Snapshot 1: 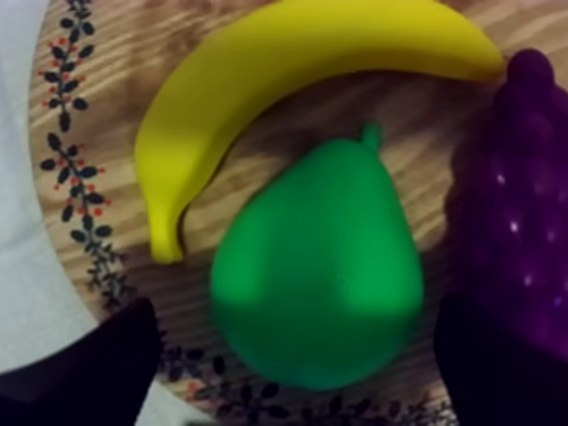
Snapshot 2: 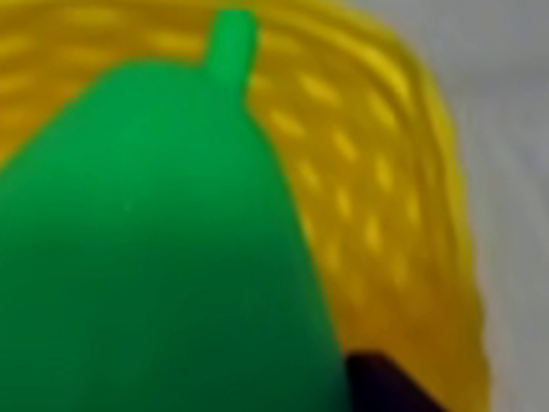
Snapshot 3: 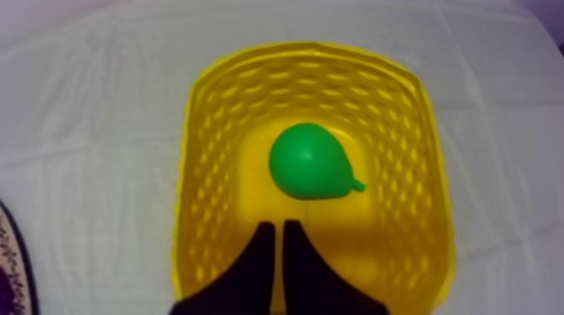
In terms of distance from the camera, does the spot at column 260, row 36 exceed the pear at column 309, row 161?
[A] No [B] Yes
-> B
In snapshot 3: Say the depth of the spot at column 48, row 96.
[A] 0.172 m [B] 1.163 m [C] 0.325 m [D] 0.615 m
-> C
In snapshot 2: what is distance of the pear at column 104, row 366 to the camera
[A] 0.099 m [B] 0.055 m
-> A
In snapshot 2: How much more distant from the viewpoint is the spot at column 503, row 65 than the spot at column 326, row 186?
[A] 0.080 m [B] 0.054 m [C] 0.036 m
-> A
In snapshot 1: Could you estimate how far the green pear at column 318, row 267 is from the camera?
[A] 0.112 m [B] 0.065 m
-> A
